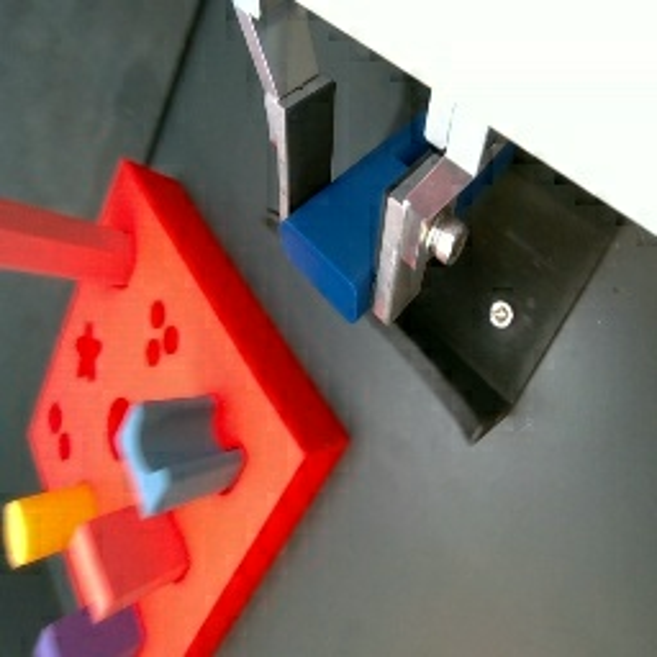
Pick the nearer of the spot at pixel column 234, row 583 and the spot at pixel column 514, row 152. The spot at pixel column 514, row 152
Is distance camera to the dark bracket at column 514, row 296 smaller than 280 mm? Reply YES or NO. YES
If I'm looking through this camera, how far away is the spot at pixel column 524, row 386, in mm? 192 mm
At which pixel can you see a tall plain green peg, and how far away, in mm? I can't see the tall plain green peg here.
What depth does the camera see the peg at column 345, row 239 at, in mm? 144 mm
